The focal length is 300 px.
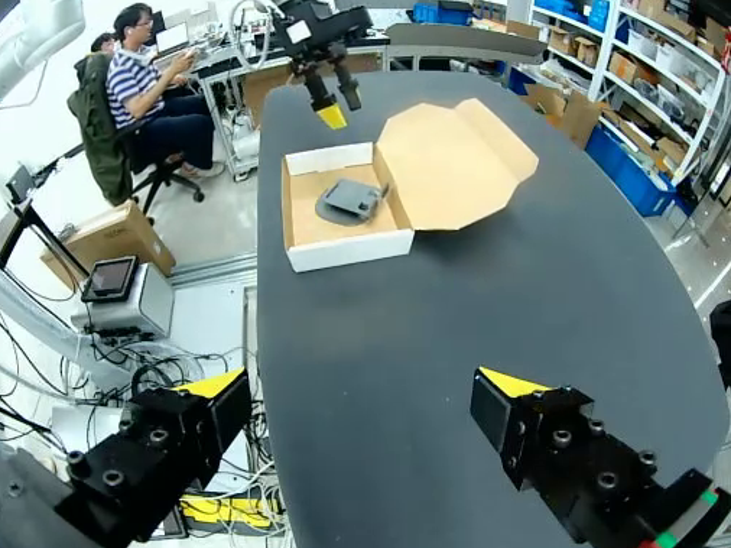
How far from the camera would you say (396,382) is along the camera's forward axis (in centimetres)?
27.8

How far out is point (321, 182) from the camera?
1.464 ft

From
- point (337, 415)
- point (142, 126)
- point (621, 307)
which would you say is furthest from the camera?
point (142, 126)

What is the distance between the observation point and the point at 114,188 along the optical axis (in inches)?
47.04

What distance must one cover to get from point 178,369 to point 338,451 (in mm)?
942

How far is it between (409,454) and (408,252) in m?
0.229

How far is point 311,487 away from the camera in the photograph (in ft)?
0.720

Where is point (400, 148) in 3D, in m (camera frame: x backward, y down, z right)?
(-0.418, -0.184, 0.052)

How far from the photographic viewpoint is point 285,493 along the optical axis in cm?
21.5

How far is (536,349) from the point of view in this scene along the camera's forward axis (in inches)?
11.39

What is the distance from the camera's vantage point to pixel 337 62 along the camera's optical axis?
352 millimetres

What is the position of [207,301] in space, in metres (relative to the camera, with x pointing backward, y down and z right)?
(-1.099, 0.111, -0.633)

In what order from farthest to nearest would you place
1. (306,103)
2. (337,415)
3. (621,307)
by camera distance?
(306,103) → (621,307) → (337,415)

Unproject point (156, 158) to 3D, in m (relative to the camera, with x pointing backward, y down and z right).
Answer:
(-1.258, -0.613, -1.116)

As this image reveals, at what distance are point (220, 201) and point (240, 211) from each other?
18.9 cm

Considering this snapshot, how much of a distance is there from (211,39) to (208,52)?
2.446 feet

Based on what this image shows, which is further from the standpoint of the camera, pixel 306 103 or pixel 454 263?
pixel 306 103

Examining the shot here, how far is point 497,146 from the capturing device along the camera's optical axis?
0.379m

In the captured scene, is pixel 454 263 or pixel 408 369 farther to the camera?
pixel 454 263

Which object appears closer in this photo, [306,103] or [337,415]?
[337,415]

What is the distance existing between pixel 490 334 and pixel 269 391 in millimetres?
235

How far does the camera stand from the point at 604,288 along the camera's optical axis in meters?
0.330

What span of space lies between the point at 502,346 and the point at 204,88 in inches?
61.87
